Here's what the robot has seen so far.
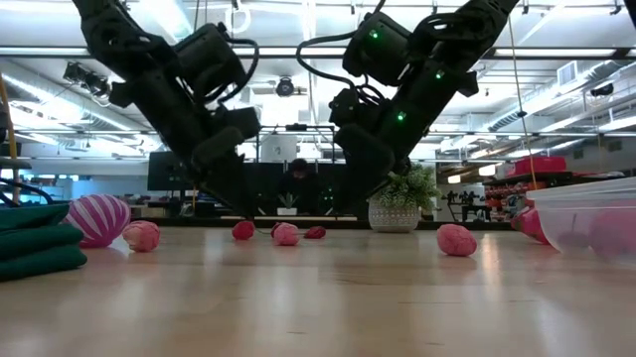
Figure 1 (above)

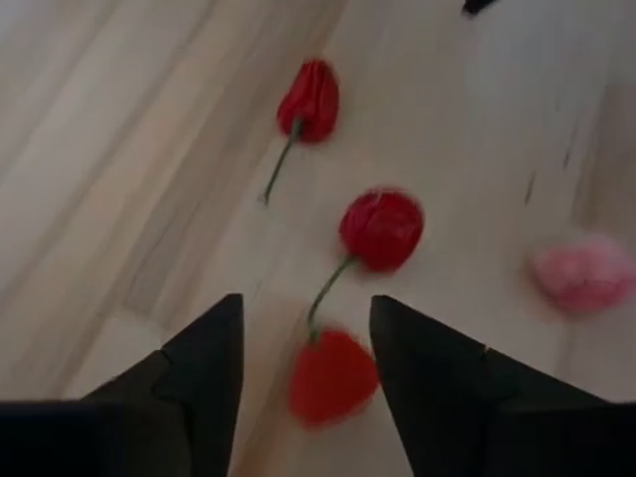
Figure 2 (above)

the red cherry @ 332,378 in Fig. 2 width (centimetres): 2.7
